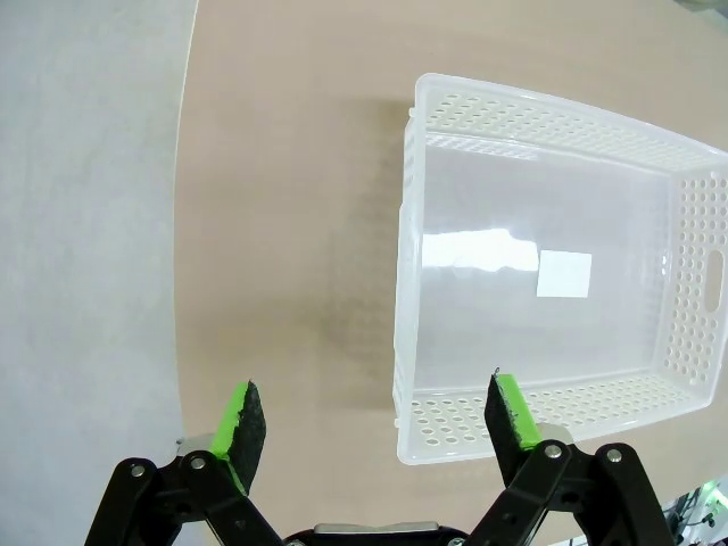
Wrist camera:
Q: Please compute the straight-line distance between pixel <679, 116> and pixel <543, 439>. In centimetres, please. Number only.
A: 38
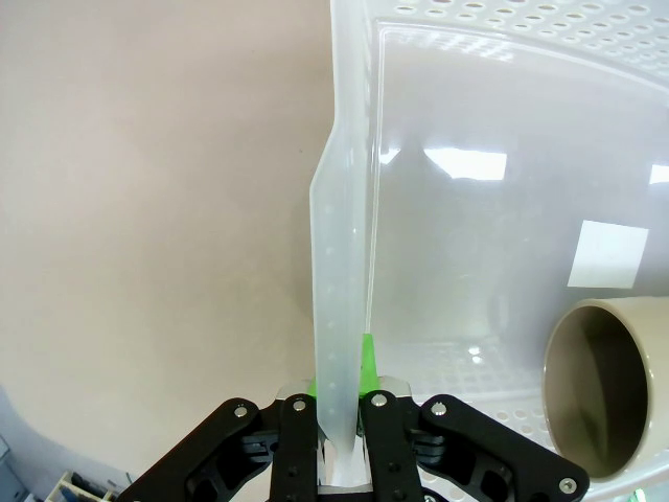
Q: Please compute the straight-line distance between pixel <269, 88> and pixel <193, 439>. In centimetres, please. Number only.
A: 15
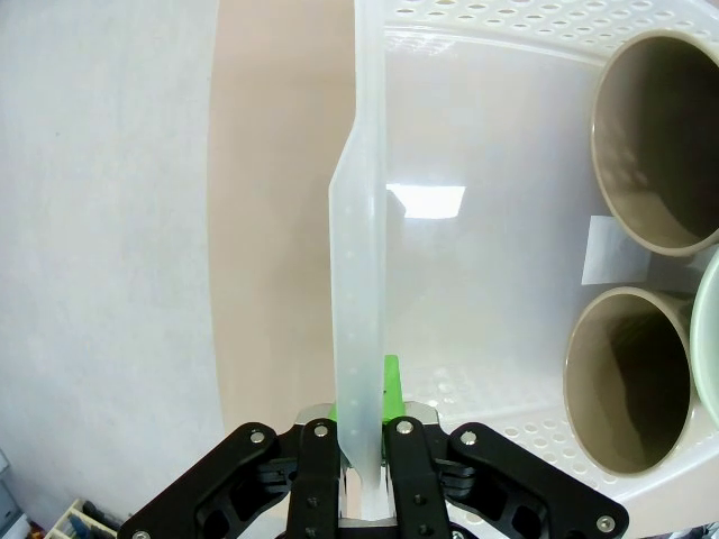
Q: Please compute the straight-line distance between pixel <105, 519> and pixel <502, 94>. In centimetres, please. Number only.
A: 323
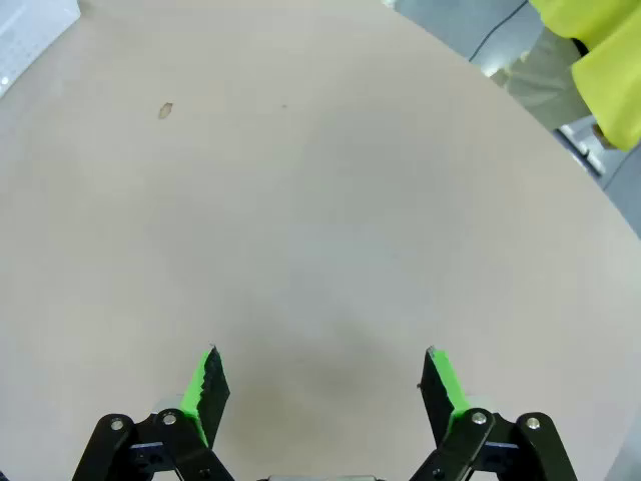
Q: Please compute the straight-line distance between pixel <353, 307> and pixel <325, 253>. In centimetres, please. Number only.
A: 4
